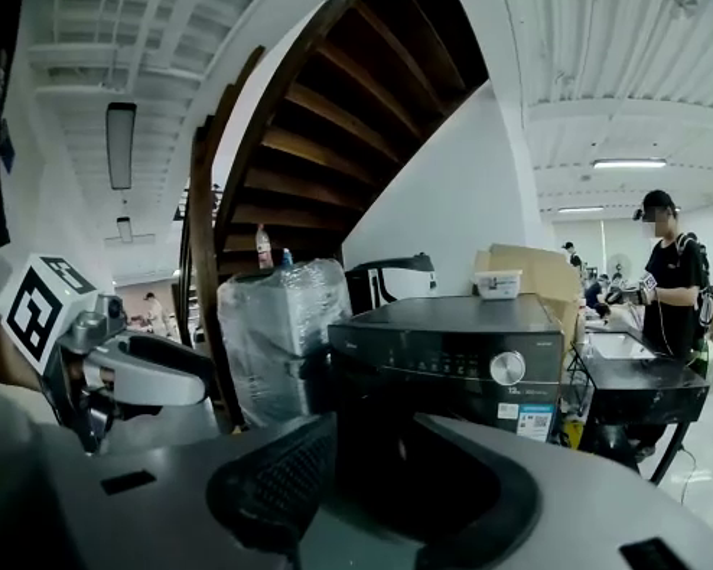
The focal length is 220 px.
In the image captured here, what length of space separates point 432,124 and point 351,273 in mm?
1464

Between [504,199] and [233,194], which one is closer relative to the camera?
[233,194]

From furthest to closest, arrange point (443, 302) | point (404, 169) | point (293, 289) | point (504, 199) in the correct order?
point (404, 169) → point (504, 199) → point (293, 289) → point (443, 302)

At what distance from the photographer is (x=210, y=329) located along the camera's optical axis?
1398mm

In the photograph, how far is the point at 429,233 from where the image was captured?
5.938 ft

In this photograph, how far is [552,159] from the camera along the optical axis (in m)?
2.61

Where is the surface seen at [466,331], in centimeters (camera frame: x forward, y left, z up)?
(39.1, -21.6, -8.8)

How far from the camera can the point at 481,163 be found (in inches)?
59.93

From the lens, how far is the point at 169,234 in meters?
3.60

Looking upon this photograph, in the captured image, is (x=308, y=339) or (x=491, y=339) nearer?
(x=491, y=339)

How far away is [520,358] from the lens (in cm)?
31.5

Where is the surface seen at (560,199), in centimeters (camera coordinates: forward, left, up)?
(378.7, -467.4, 211.9)

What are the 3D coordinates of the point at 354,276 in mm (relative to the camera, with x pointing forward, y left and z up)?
(1658, 17, 66)

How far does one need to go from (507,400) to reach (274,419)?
101.6 centimetres

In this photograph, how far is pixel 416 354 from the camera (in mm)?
454

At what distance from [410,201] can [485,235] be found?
713mm

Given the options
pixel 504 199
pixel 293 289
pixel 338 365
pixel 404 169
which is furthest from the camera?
pixel 404 169

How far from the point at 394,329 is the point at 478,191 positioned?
163.9 cm

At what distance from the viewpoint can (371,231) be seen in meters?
2.13

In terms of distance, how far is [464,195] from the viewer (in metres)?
1.63

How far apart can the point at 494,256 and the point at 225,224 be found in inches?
67.35

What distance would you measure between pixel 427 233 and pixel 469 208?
40.1 cm

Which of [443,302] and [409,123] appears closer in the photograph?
[443,302]
